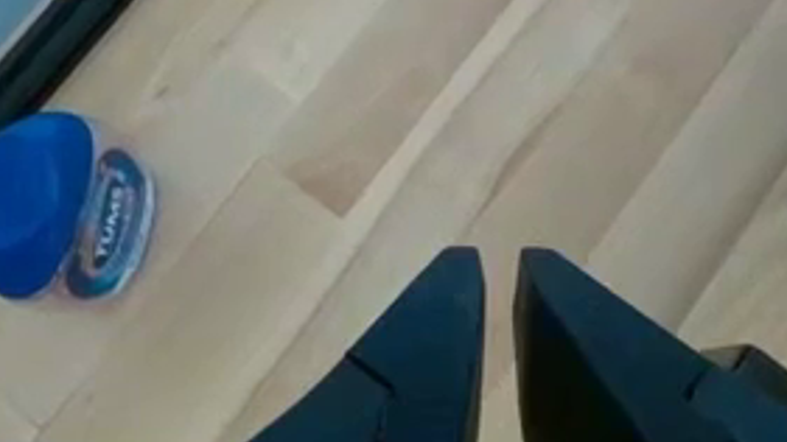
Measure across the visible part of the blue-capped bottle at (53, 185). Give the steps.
True size ≈ 6.5 cm
Endpoints: (53, 113), (53, 289)
Apparent size = 289 - 113 = 176 px
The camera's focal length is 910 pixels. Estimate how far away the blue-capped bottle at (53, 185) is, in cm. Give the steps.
Depth = focal length · true size / apparent size = 910 · 6.5 / 176 = 33.6 cm
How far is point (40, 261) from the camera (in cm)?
32.0
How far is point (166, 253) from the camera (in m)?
0.399
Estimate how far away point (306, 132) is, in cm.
40.7
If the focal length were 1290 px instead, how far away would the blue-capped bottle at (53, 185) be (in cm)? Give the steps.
Depth = focal length · true size / apparent size = 1290 · 6.5 / 176 = 47.6 cm
